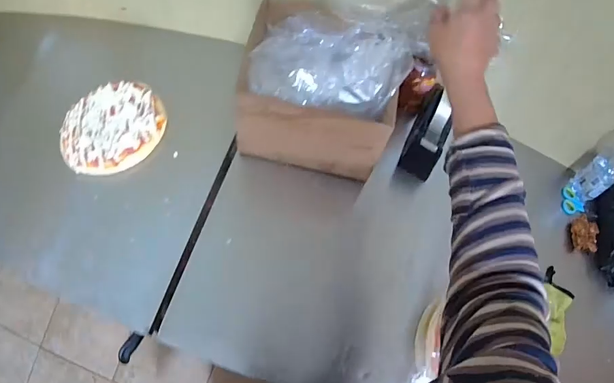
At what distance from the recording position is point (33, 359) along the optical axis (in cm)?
110.3

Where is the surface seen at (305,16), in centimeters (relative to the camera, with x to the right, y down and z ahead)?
(0.8, -29.4, 66.2)

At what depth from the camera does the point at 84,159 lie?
63.8 centimetres

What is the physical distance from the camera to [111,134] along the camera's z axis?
66.4cm

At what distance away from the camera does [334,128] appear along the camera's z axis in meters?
0.587

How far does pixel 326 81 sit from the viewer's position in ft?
1.874

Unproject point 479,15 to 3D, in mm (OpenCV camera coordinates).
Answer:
(193, -191, 398)

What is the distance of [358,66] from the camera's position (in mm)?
577

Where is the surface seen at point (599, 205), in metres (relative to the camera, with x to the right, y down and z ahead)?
(0.675, 0.010, 0.781)

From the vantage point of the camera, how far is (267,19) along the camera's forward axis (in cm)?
66.1

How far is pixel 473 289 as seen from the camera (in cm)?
32.8

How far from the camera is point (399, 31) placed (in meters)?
0.641
